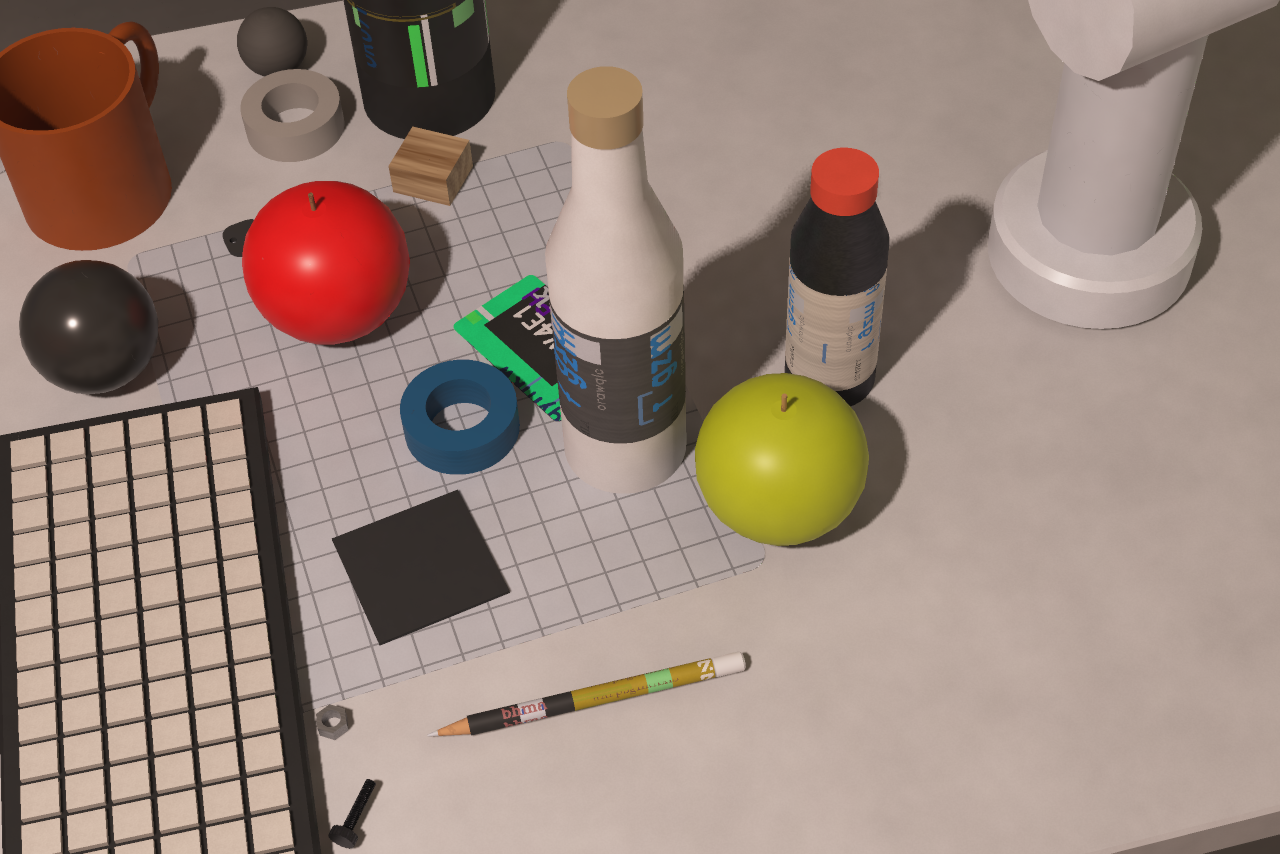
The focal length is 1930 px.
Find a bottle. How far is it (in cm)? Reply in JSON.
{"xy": [838, 276], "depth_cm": 87.9}
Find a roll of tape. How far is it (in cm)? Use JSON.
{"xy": [468, 442], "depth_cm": 92.6}
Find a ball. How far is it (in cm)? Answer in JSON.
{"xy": [88, 327], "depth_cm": 92.7}
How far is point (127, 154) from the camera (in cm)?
100.5
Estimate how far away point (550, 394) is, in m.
0.966
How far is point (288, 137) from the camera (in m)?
1.060
